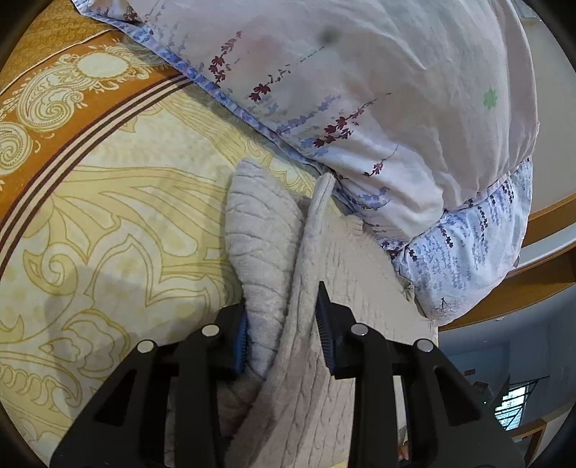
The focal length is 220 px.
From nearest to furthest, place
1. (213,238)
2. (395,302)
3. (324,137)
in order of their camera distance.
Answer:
(213,238)
(324,137)
(395,302)

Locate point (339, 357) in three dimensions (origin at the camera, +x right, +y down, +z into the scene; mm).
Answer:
(19, 44, 70)

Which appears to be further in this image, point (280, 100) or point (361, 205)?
point (361, 205)

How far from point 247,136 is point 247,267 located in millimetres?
111

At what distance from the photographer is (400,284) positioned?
0.314m

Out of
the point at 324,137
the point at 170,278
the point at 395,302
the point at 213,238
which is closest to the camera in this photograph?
the point at 170,278

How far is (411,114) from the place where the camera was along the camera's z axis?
0.136 meters

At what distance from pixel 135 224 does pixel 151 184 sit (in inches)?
0.95

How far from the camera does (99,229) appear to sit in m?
0.073

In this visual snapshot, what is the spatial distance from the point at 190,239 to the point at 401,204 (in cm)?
20.7

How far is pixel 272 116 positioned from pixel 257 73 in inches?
1.53

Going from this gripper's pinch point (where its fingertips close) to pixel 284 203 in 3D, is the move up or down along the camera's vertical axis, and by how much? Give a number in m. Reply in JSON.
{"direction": "up", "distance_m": 0.055}

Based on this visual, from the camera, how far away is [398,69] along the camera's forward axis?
0.102 metres

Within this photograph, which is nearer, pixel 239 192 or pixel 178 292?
pixel 178 292

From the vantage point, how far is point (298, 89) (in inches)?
4.97

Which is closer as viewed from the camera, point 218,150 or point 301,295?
point 301,295

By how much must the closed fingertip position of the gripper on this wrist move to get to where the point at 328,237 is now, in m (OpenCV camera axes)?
(0.035, -0.033, 0.054)

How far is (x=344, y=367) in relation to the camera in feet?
0.215

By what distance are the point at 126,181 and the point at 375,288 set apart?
255mm

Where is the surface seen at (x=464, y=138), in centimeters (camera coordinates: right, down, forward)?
(17.0, -9.3, 14.5)

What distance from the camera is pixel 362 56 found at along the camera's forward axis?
9.9 cm

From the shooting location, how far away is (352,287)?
0.196m

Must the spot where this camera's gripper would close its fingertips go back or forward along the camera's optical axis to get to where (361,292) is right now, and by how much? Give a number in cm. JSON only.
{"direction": "forward", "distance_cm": 7.9}

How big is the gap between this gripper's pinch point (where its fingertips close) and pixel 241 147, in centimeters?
11.0

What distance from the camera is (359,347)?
71mm

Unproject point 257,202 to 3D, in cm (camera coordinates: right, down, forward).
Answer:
(-1.6, -1.8, 12.2)

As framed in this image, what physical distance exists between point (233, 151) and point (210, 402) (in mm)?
151
